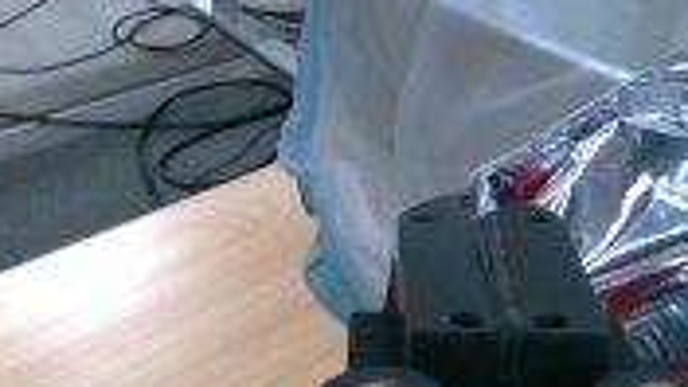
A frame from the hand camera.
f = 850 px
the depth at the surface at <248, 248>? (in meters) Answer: 0.517 meters
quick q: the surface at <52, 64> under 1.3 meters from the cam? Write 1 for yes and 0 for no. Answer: 0
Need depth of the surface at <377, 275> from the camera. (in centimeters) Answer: 23.8 centimeters
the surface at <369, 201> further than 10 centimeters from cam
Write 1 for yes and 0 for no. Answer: 1
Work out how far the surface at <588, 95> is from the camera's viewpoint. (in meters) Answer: 0.186 meters
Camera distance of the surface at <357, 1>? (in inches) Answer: 9.5 inches
